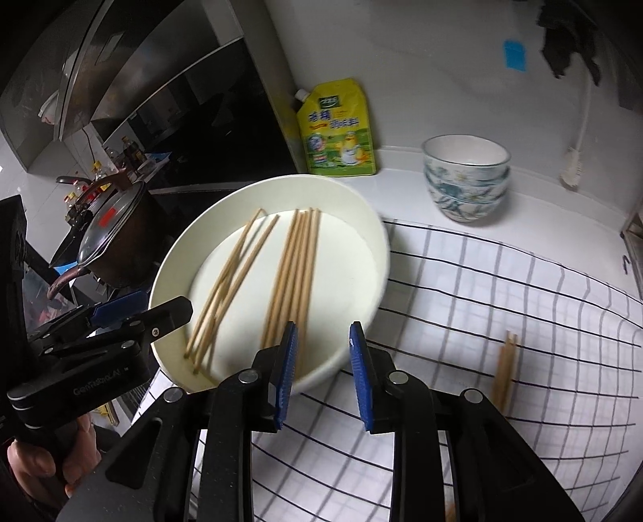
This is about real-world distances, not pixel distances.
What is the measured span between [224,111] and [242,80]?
0.085 m

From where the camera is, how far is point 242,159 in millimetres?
440

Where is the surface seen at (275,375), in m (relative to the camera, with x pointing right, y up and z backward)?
(-0.017, -0.037, -0.083)

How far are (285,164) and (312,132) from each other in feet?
0.247

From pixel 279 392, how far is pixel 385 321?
0.199 metres

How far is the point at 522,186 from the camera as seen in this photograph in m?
0.296

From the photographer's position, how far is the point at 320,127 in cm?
37.7

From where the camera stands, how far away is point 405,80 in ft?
0.884

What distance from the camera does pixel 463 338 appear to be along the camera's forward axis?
223mm

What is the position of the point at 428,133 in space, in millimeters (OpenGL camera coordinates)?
(171, 228, -327)

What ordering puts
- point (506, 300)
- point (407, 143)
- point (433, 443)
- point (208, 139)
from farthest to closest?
point (208, 139)
point (407, 143)
point (506, 300)
point (433, 443)

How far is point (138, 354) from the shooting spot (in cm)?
8.2

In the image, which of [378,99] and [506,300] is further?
[378,99]

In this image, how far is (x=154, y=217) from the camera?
34.0cm

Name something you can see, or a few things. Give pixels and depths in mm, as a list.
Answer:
- large white plate (362, 217): 273 mm
- black-and-white checked cloth (502, 289): 234 mm

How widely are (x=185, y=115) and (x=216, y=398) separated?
0.558 m

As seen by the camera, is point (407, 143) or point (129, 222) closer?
point (129, 222)

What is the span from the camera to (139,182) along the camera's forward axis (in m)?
0.328
